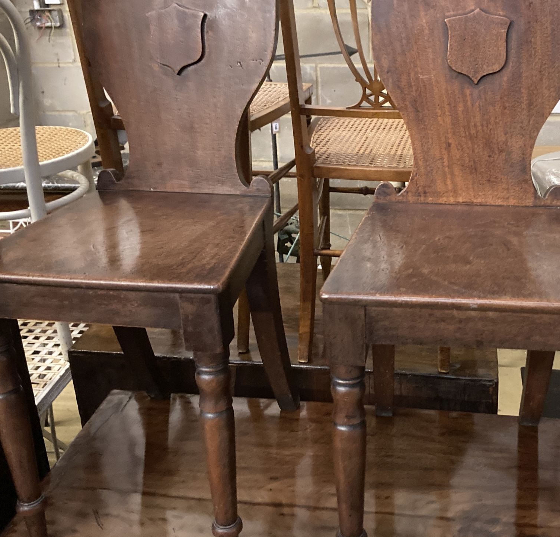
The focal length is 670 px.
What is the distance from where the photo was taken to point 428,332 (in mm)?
929

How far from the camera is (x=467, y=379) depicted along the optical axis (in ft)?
5.16

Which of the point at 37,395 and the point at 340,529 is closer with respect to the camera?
the point at 340,529

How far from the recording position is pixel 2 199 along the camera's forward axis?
7.44ft

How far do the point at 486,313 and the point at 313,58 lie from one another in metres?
2.31

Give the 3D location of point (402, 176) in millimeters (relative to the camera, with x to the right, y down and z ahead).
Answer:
(284, -214, 1536)

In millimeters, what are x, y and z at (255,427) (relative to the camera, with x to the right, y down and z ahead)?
(-55, 352, 1487)

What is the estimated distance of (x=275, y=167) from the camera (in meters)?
2.81

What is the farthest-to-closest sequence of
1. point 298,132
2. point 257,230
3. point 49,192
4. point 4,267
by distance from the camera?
point 49,192 > point 298,132 > point 257,230 > point 4,267

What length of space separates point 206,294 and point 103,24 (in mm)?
683

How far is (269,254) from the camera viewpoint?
1.31 m

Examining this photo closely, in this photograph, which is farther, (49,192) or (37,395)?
(49,192)

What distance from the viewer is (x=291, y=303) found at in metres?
2.06

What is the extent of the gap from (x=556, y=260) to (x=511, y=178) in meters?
0.29

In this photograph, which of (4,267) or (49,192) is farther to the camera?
(49,192)

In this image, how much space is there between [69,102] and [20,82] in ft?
6.59

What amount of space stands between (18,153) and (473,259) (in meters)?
1.34

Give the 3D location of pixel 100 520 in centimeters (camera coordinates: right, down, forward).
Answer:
(-33, 47, 125)

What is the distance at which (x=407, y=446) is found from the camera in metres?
1.41

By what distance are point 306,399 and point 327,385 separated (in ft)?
0.28

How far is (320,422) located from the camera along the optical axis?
58.6 inches

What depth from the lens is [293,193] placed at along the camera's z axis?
3264mm

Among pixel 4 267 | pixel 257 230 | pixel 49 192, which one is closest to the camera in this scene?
pixel 4 267
